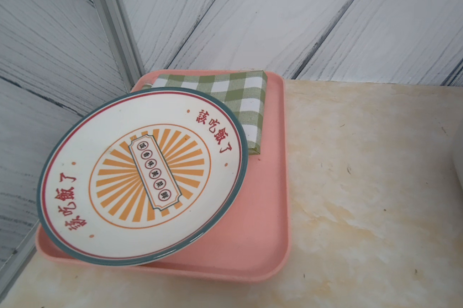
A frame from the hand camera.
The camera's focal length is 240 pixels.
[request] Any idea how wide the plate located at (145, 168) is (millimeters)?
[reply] 195 millimeters, roughly.
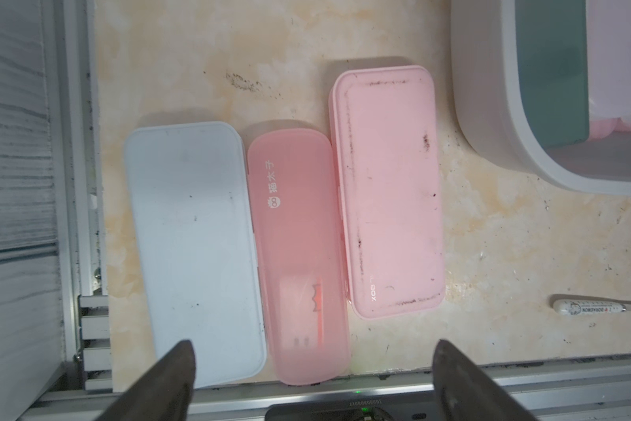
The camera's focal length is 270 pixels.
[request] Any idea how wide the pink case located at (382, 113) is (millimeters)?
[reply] 87 millimeters, roughly.
